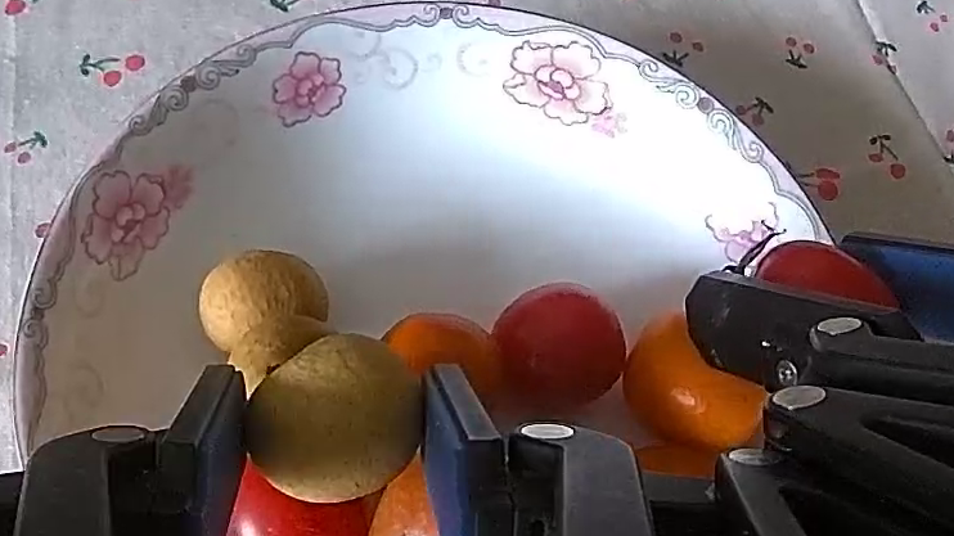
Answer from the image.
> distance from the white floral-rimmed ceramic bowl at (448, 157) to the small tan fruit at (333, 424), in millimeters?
About 112 millimeters apart.
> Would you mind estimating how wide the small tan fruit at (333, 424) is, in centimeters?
About 2.8 centimeters across.
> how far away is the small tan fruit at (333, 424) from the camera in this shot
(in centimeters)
Maybe 14.2 centimeters.
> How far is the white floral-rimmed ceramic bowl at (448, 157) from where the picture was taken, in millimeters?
Close to 242 millimeters.
